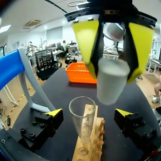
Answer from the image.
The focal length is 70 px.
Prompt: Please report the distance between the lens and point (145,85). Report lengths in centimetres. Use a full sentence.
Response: Seen from the camera, point (145,85) lies at a depth of 159.3 centimetres.

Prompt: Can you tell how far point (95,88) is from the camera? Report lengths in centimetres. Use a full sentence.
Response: Point (95,88) appears at a camera distance of 40.4 centimetres.

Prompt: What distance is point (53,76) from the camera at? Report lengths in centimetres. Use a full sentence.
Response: Point (53,76) sits 54.8 centimetres from the camera.

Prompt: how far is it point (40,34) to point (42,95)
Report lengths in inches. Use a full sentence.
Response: Point (42,95) lies at a distance from point (40,34) of about 251.8 inches.

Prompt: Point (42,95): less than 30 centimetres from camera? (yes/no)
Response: yes

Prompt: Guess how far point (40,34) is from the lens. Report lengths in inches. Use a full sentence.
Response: The estimated depth of point (40,34) from the camera is 165.5 inches.

